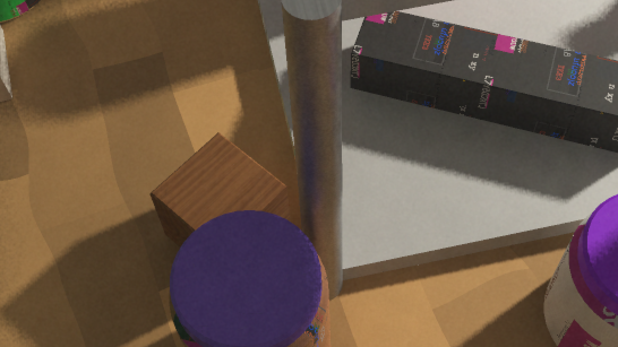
### What's the distance from my viewpoint to the surface at (548, 121) in inches?
22.5 in

### How much distance lies between the surface at (336, 275) and the surface at (548, 121), point to point in inches?
6.7 in

### Between the surface at (498, 31) and the surface at (336, 275), what's closest to the camera?
The surface at (336, 275)

### Compute the depth of the surface at (78, 286) in camera coordinates. Report lengths in inches.
22.2 in

### Depth of the surface at (572, 41) from the viewer in inches?
24.5 in

### Depth to the surface at (422, 38), please. Report lengths in inches.
22.8 in

### depth from camera for the surface at (460, 139)
Report lengths in inches.
23.1 in

